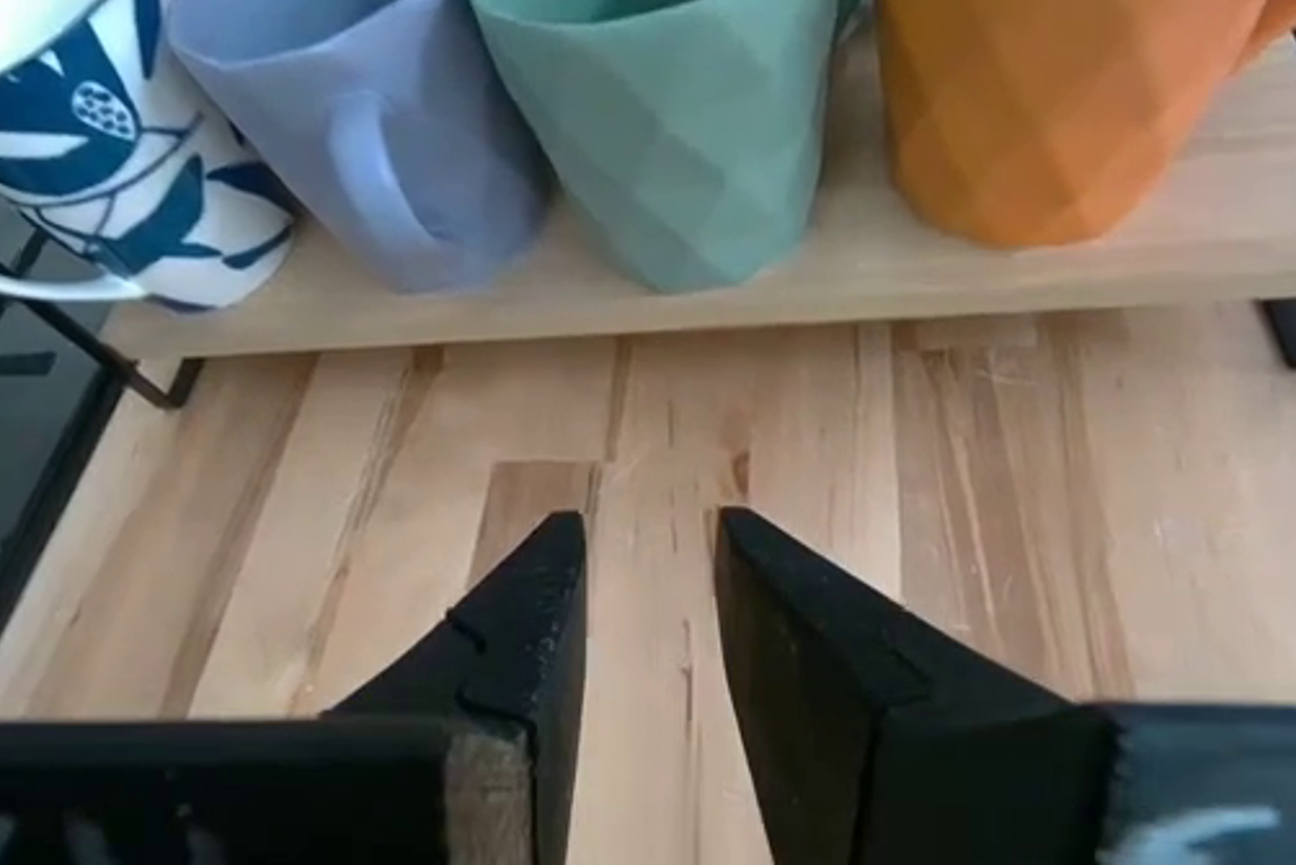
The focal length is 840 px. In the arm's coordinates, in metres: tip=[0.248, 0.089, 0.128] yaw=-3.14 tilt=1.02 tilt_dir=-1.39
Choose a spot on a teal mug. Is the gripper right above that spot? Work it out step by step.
Teal mug: pixel (657, 34)
Spot straight below the gripper: (762, 776)
Offset right in the picture ≈ 0.007 m (measured in the arm's xy plane; from this camera angle, the point appears left of the landing spot)
Offset up in the picture ≈ 0.114 m
Picture right, in the arm's axes = (cos(yaw), sin(yaw)) = (cos(-3.14), sin(-3.14)) = (-1.000, -0.002)
Picture up, in the arm's axes = (-sin(yaw), cos(yaw)) = (0.002, -1.000)
Move = offset right · picture right + offset up · picture up = 0.007 · (-1.000, -0.002) + 0.114 · (0.002, -1.000) = (-0.007, -0.114) m
Goal = tip + move = (0.248, 0.089) + (-0.007, -0.114) = (0.241, -0.025) m
Length of the move = √((-0.007)² + (-0.114)²) = 0.114 m
Lined up (within 0.02 m)? 0.114 ≥ 0.02, so no
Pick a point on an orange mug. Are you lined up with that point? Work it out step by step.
Orange mug: pixel (1064, 40)
Spot straight below the gripper: (762, 776)
Offset right in the picture ≈ 0.088 m
Offset up in the picture ≈ 0.113 m
Picture right, in the arm's axes = (cos(yaw), sin(yaw)) = (cos(-3.14), sin(-3.14)) = (-1.000, -0.002)
Picture up, in the arm's axes = (-sin(yaw), cos(yaw)) = (0.002, -1.000)
Move = offset right · picture right + offset up · picture up = 0.088 · (-1.000, -0.002) + 0.113 · (0.002, -1.000) = (-0.088, -0.113) m
Goal = tip + move = (0.248, 0.089) + (-0.088, -0.113) = (0.160, -0.024) m
Length of the move = √((-0.088)² + (-0.113)²) = 0.143 m
Lined up (within 0.02 m)? 0.143 ≥ 0.02, so no
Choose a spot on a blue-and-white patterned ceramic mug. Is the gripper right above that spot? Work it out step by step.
Blue-and-white patterned ceramic mug: pixel (45, 91)
Spot straight below the gripper: (762, 776)
Offset right in the picture ≈ -0.155 m
Offset up in the picture ≈ 0.147 m
Picture right, in the arm's axes = (cos(yaw), sin(yaw)) = (cos(-3.14), sin(-3.14)) = (-1.000, -0.002)
Picture up, in the arm's axes = (-sin(yaw), cos(yaw)) = (0.002, -1.000)
Move = offset right · picture right + offset up · picture up = -0.155 · (-1.000, -0.002) + 0.147 · (0.002, -1.000) = (0.155, -0.147) m
Goal = tip + move = (0.248, 0.089) + (0.155, -0.147) = (0.403, -0.058) m
Length of the move = √(0.155² + (-0.147)²) = 0.214 m
Lined up (within 0.02 m)? 0.214 ≥ 0.02, so no
